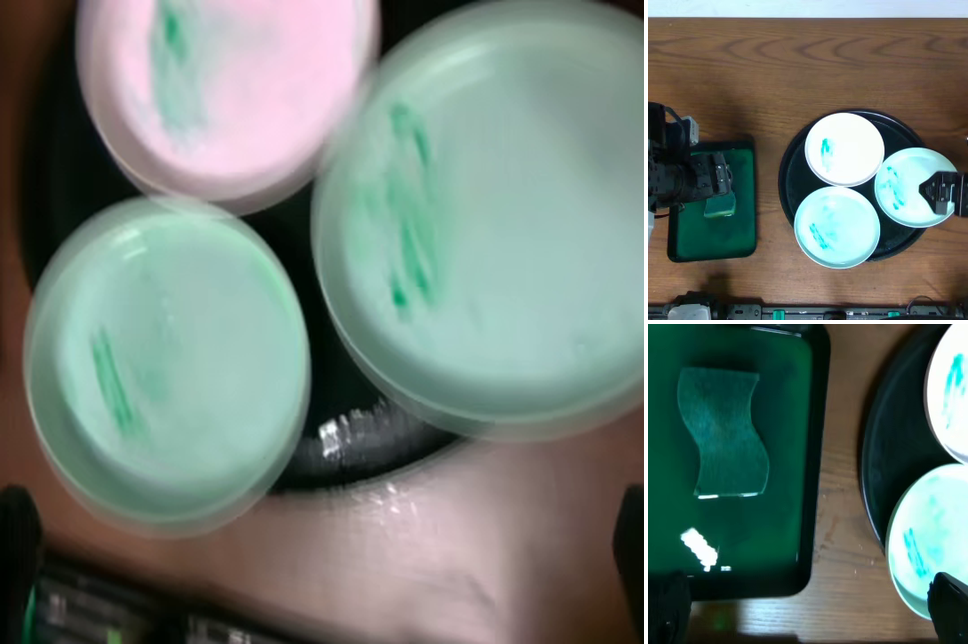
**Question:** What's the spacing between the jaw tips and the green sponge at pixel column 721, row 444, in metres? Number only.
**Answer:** 0.199

